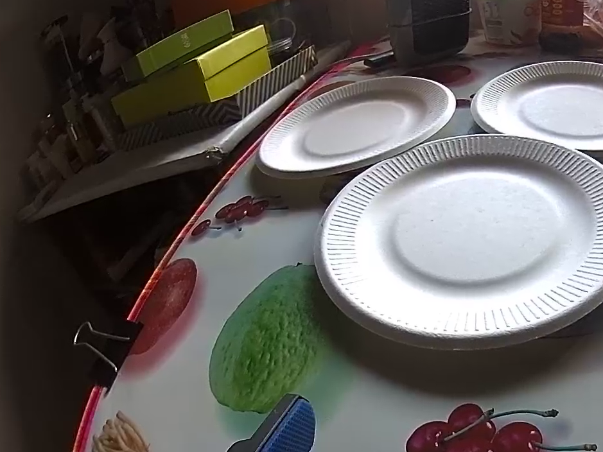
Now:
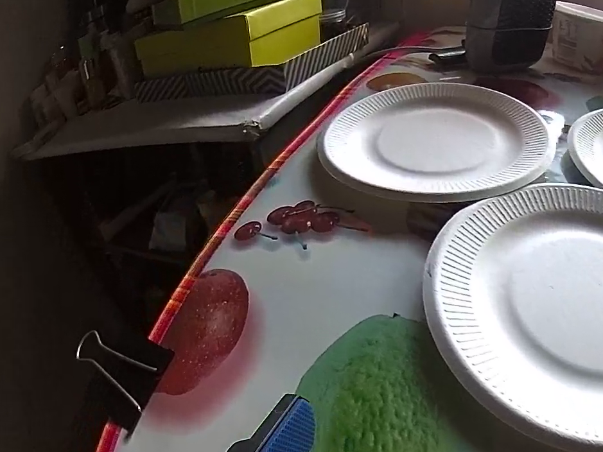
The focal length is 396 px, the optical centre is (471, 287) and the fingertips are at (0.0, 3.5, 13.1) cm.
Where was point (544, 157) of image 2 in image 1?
[440, 119]
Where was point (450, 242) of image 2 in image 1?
[342, 200]
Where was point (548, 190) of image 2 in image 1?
[439, 144]
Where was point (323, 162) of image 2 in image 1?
[259, 165]
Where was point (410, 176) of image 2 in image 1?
[328, 160]
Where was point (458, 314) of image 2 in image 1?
[341, 255]
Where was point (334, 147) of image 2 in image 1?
[268, 151]
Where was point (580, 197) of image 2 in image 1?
[471, 144]
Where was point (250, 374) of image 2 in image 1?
[193, 326]
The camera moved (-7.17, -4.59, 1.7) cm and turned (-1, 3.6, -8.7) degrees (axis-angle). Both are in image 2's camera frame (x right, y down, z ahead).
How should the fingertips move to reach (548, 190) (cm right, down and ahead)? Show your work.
Same point in image 1: (439, 144)
Lens distortion: small
Corrected for the turn = (439, 144) rotated by (1, -3.6, 8.7) degrees = (436, 130)
Shift in x = 436 - 548 = -112 px
Pixels from centre = 436 - 471 = -35 px
Depth = (focal length * move right - pixels from centre * move ahead) / shift = (396 * (-7.17) - (-35) * 1.7) / (-112) = (-2839.32 - (-59.5)) / (-112) = -2779.82 / (-112) = 24.8 cm
Right of the camera ≈ 5.0 cm
Down from the camera ≈ -6.3 cm
From the fingertips = (right, down, depth) - fingertips = (5.0, -6.3, 24.8) - (0.0, 3.5, 13.1) = (5.0, -9.8, 11.7) cm
Is that point where the fingertips would close? no
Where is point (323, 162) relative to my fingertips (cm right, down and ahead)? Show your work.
Same point in image 1: (259, 165)
Lens distortion: too large to triangulate
Estimated depth ≈ 24.8 cm
Right of the camera ≈ -10.1 cm
Down from the camera ≈ -8.5 cm
From the fingertips = (right, down, depth) - fingertips = (-10.1, -8.5, 24.8) - (0.0, 3.5, 13.1) = (-10.1, -12.0, 11.7) cm
Is that point where the fingertips would close? no
